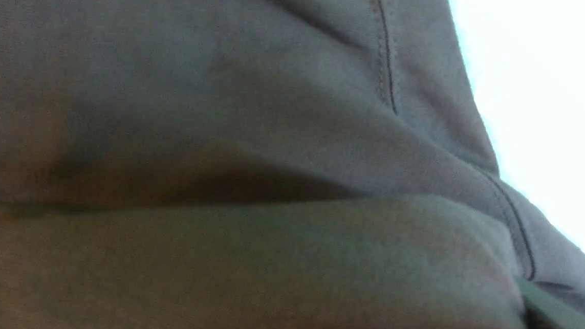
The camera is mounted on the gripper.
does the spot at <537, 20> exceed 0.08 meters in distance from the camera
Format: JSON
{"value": true}
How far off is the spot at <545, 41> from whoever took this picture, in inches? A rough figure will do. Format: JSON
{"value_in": 7}
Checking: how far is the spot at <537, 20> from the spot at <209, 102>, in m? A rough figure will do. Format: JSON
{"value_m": 0.13}
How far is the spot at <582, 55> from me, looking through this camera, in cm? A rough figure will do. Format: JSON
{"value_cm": 19}
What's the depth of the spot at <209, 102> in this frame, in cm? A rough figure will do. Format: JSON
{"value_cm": 14}
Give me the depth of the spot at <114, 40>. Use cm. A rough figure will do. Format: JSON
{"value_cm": 14}
